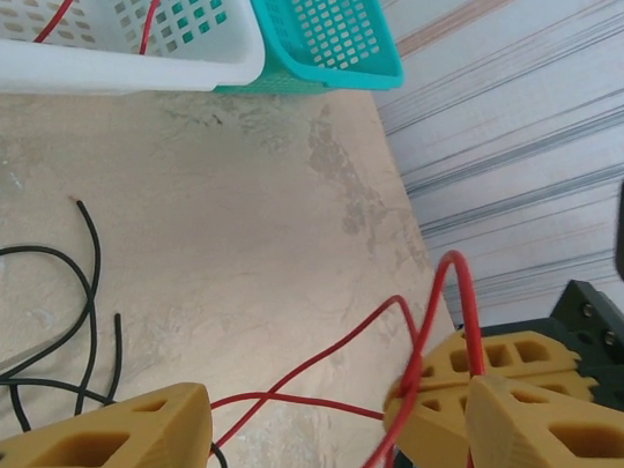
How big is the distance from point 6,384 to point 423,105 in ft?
2.206

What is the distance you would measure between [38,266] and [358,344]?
1.061ft

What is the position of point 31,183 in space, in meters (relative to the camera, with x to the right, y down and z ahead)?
(-0.162, -0.029, 0.265)

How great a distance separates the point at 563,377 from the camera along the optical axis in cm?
14.6

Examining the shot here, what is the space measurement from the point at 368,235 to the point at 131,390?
356 mm

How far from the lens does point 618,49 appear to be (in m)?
0.584

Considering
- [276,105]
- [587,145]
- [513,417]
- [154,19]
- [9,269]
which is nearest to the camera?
[513,417]

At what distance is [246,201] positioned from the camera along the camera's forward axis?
40.8 centimetres

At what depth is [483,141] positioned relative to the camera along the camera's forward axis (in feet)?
2.289

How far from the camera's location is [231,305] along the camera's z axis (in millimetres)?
359

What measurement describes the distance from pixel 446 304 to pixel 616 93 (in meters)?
0.386

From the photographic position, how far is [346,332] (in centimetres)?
47.4

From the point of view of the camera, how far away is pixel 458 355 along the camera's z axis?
0.532 feet

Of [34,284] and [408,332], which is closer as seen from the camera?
[34,284]

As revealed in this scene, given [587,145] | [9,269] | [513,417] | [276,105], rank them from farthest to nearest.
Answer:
[587,145], [276,105], [9,269], [513,417]

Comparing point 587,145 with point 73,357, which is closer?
point 73,357

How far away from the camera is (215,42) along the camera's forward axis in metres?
0.300

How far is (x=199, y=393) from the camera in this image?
0.088 meters

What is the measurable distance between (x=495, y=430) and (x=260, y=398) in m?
0.303

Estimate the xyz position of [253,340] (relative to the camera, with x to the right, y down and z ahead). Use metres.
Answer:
(-0.047, 0.086, 0.368)

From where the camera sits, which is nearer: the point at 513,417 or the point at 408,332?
the point at 513,417

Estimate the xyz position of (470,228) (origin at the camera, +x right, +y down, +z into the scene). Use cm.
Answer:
(26.4, -1.0, 73.7)

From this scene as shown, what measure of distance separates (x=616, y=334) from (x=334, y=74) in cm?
29.0
